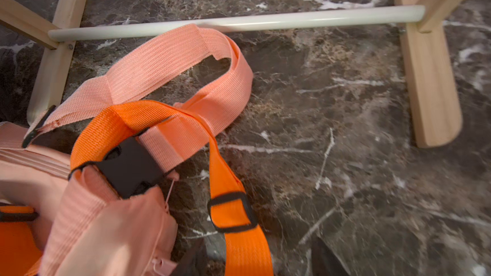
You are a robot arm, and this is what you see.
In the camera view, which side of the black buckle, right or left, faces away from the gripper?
left
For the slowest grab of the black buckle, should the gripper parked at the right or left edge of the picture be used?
right
